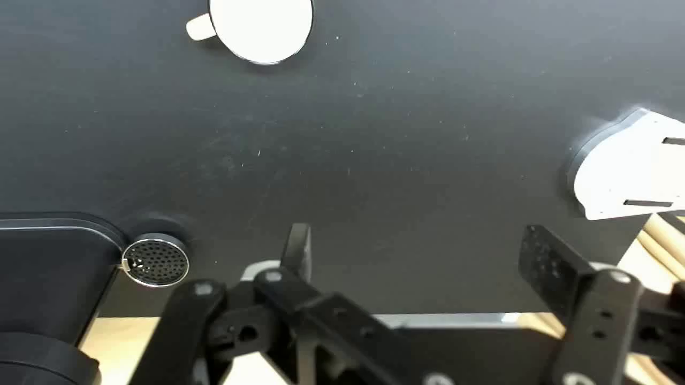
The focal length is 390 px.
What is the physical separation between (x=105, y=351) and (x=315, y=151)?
530mm

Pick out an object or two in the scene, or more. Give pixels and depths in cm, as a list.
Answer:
- mug (263,27): 36.8 cm

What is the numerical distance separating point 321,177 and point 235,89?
167 mm

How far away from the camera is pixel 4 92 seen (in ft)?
1.47

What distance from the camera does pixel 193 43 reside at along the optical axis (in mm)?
447

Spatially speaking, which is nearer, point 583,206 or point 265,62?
point 265,62

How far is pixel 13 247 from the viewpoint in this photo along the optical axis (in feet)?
1.65

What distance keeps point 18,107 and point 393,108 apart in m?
0.45

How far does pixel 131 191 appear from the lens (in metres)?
0.54

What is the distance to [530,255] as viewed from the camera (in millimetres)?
154

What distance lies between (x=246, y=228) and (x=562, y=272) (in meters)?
0.52

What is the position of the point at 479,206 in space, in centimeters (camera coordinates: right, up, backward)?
(21.7, -1.9, -63.6)

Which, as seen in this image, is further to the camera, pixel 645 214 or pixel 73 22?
pixel 645 214

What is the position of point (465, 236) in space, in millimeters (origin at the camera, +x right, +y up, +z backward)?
(205, -72, -668)

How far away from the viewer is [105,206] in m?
0.54

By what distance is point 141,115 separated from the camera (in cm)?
48.3

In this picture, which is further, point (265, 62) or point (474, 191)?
point (474, 191)

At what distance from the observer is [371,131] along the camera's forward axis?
53.7 centimetres
